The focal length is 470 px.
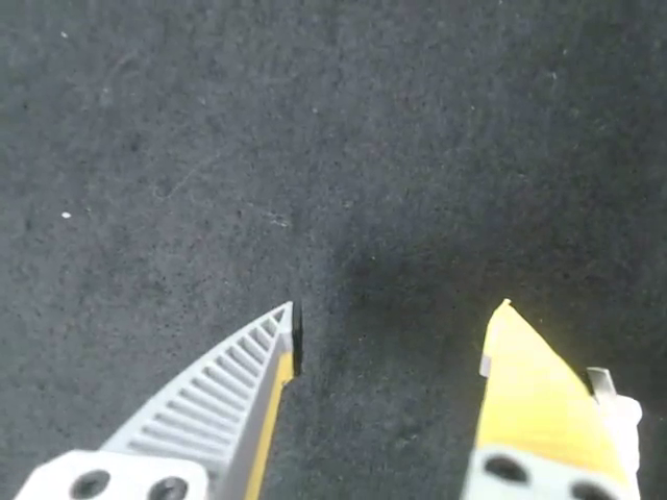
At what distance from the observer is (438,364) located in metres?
0.150

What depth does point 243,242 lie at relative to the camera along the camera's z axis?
0.480 feet

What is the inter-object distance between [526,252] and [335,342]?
0.065m

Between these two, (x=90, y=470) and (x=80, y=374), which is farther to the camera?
(x=80, y=374)

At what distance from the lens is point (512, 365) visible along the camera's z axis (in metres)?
0.100

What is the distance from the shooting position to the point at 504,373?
0.319ft

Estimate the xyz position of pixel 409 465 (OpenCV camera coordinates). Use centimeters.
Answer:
(2.8, 7.1, 15.4)

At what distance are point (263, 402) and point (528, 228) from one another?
96mm

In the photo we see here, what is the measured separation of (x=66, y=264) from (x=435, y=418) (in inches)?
4.95

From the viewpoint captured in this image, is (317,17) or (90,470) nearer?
(90,470)

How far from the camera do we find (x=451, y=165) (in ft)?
0.467

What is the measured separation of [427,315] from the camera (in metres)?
0.148

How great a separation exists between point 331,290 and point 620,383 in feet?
0.314

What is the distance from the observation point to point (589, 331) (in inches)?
5.81

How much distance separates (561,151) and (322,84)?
0.241 ft

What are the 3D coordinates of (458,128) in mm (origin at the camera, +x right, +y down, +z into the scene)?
(40, -34, 141)

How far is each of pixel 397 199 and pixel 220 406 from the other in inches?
3.22

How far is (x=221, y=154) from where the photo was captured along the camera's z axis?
143mm

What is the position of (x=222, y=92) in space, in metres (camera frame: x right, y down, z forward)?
(-0.030, -0.045, 0.141)

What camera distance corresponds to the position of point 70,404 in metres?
0.154
